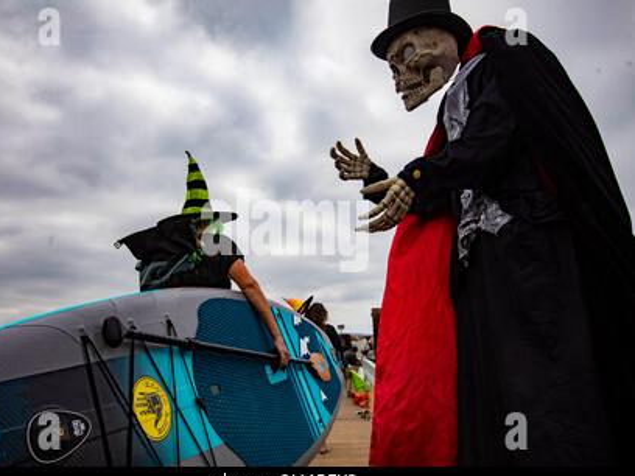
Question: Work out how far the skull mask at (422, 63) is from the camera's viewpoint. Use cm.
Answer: 195.6 cm.

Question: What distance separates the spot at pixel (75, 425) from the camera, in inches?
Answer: 79.8 in.

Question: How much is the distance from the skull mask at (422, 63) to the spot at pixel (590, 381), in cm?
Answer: 110.5 cm.

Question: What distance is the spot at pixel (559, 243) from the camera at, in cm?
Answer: 158.2 cm.

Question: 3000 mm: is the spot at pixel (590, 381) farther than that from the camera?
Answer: No.

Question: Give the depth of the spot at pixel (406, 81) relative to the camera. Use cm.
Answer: 198.7 cm.

